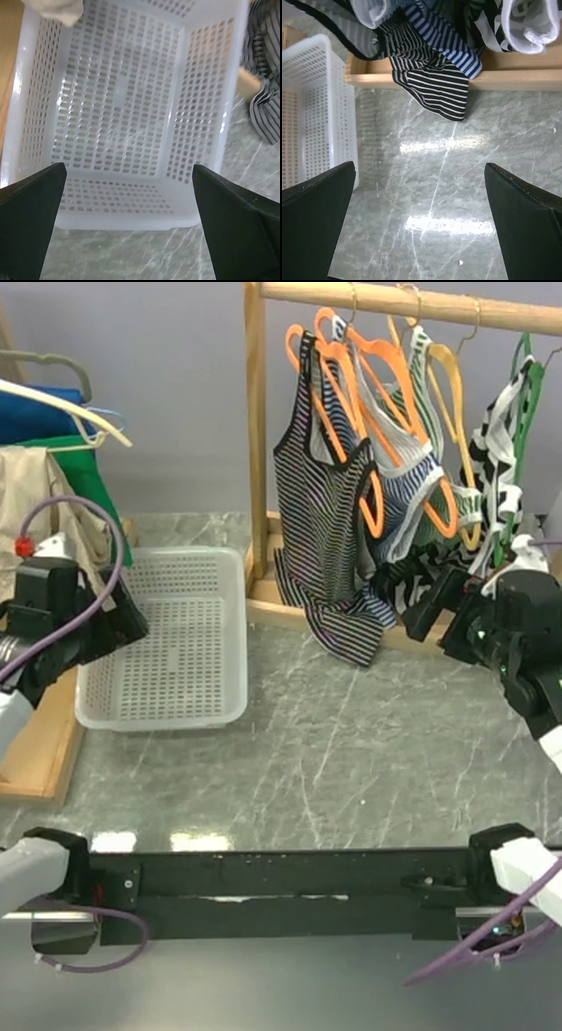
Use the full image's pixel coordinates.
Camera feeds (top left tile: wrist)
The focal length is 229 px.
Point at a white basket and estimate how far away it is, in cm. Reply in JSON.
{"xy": [121, 105], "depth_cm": 36.7}
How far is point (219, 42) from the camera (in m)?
0.329
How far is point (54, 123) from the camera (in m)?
0.334
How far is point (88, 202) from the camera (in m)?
0.287
